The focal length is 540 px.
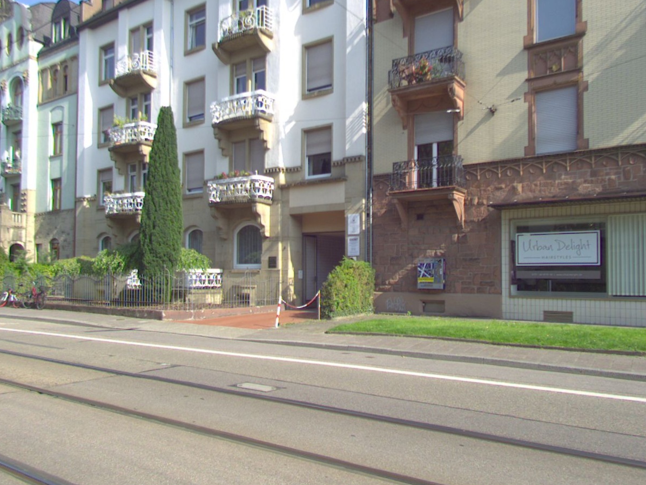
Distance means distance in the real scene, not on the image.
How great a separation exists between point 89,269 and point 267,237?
7.95 metres

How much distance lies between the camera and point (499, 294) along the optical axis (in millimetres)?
17410

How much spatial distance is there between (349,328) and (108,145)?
21797 millimetres

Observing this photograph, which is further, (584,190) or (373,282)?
(373,282)

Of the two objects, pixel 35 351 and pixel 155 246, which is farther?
pixel 155 246

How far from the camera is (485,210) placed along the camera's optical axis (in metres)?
17.9

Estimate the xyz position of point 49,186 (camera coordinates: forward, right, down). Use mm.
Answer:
(33600, -17186, -3405)

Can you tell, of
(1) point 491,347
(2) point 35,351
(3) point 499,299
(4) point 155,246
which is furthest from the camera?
(4) point 155,246

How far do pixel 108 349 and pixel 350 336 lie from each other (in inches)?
226

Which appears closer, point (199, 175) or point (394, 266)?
point (394, 266)

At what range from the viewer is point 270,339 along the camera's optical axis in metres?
13.5

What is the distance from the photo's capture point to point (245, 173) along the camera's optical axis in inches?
928

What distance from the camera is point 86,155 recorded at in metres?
31.2

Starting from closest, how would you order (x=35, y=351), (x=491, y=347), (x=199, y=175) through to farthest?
(x=35, y=351)
(x=491, y=347)
(x=199, y=175)

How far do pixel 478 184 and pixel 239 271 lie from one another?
36.1ft

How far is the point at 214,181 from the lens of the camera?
80.5 feet

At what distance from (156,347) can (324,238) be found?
13.3 metres

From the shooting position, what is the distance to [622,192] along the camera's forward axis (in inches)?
617

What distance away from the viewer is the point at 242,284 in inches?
922

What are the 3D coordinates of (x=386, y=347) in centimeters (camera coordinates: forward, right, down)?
(1187, 140, 225)

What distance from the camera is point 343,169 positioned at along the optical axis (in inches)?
834

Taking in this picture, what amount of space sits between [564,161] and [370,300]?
7.63 m

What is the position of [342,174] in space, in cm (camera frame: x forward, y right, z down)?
(2111, 77, -257)
